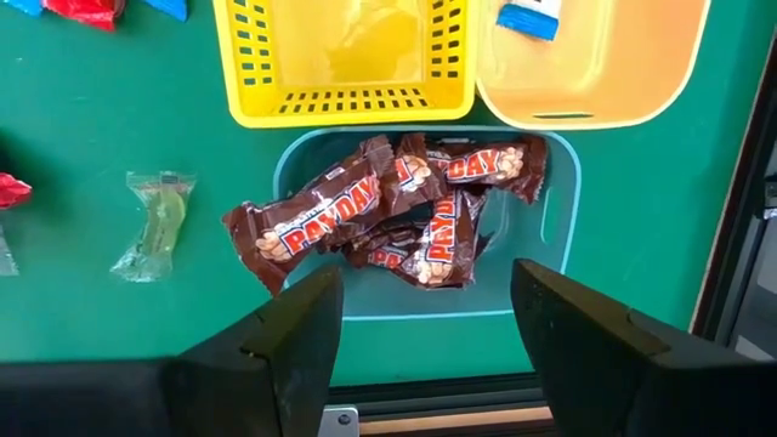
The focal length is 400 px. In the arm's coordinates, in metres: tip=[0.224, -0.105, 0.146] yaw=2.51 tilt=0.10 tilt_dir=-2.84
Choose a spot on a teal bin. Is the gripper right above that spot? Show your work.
Teal bin: at (561, 219)
Where the gripper would land: (395, 196)
Error right in the image ≈ 0.092 m
Error up in the image ≈ -0.012 m
Image right, in the arm's axes = (cos(yaw), sin(yaw)) = (cos(2.51), sin(2.51)) = (-0.807, 0.590)
Image up, in the arm's axes = (-sin(yaw), cos(yaw)) = (-0.590, -0.807)
Move = error right × image right + error up × image up = 0.092 × (-0.807, 0.590) + (-0.012) × (-0.590, -0.807) = (-0.067, 0.064) m
Target = tip + move = (0.224, -0.105) + (-0.067, 0.064) = (0.157, -0.041) m
Distance to move = √((-0.067)² + 0.064²) = 0.093 m
Lined up (within 0.02 m)? 0.093 ≥ 0.02, so no
